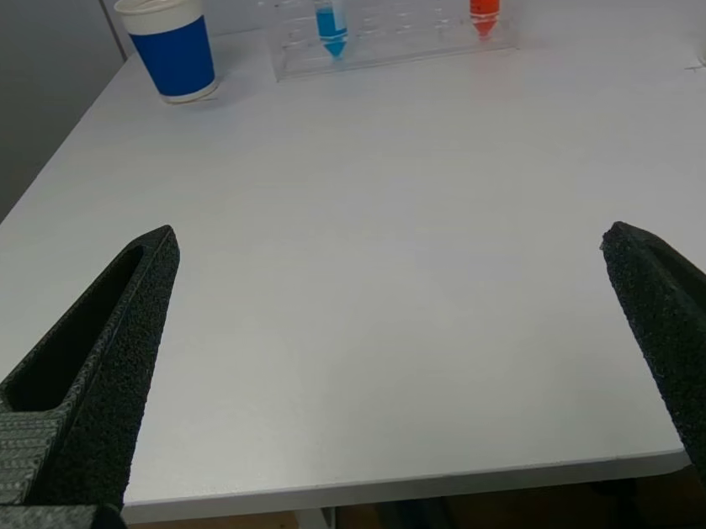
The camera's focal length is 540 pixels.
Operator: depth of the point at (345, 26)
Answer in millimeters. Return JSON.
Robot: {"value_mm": 527}
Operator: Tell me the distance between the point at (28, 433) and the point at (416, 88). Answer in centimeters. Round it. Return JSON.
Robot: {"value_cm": 45}
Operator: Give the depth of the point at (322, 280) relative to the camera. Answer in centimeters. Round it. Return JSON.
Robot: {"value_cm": 31}
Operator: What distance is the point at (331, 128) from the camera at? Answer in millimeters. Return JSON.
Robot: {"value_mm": 444}
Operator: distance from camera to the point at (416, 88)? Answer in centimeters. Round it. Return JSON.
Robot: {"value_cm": 47}
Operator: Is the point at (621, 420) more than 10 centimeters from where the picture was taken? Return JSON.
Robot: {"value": true}
